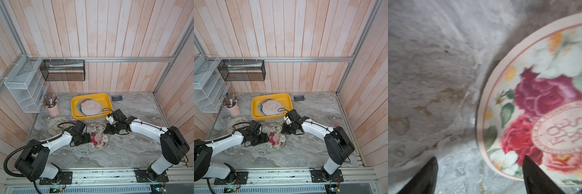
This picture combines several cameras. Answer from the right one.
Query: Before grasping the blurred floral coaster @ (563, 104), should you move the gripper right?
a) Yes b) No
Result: a
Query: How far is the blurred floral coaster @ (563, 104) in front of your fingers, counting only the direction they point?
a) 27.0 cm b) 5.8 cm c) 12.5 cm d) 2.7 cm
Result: d
